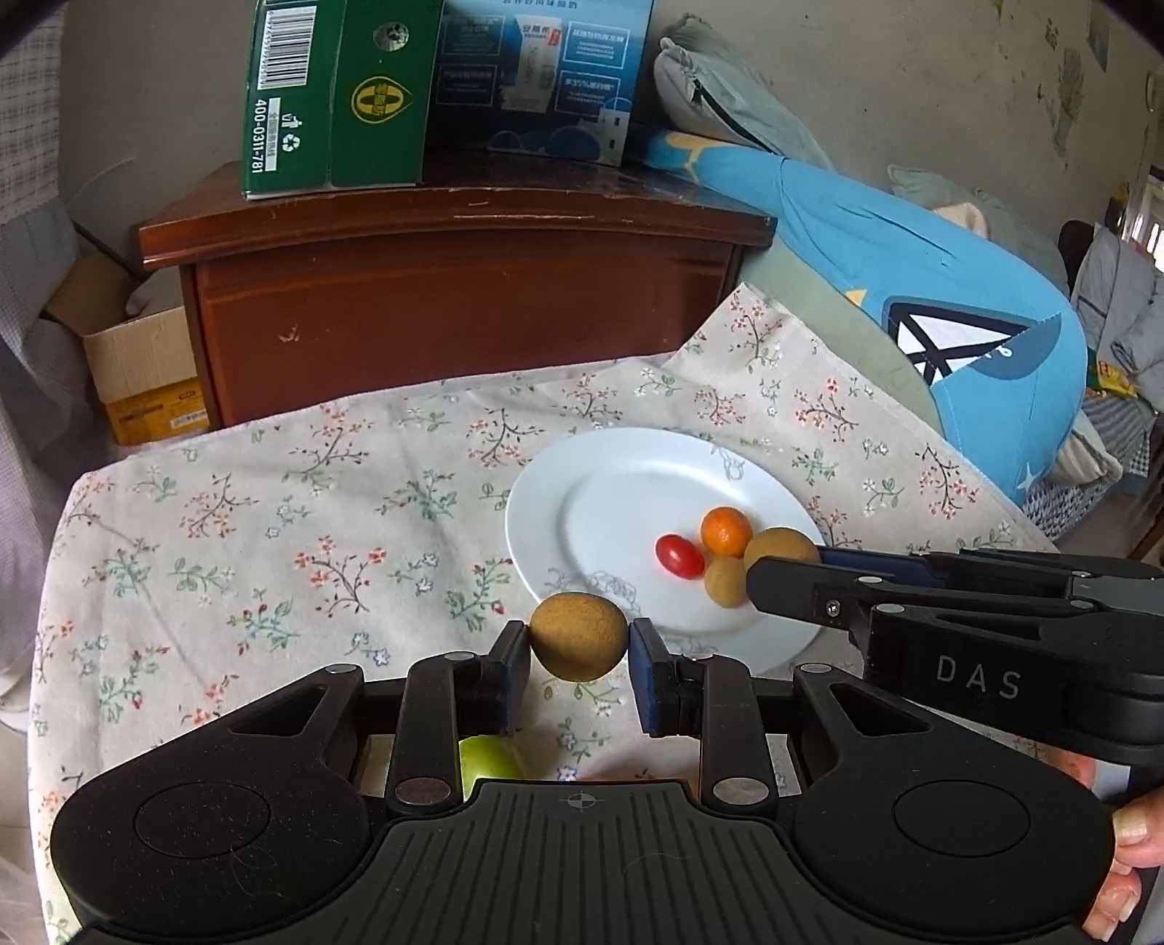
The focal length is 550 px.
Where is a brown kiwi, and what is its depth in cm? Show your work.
Pixel: (578, 636)
Endpoints: (578, 592), (578, 682)
Apparent span = 682 − 592 = 90 px
Actual span ≈ 2.5 cm
Distance from the camera = focal length × actual span ÷ apparent span = 550 × 2.5 ÷ 90 = 15.3 cm
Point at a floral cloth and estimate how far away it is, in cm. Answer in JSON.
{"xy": [254, 552], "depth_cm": 27.6}
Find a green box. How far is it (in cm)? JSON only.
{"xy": [331, 94], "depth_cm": 22.2}
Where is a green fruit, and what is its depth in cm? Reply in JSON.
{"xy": [489, 757], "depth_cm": 19.4}
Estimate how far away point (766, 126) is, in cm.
43.4
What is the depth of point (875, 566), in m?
0.17
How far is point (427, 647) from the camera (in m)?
0.25
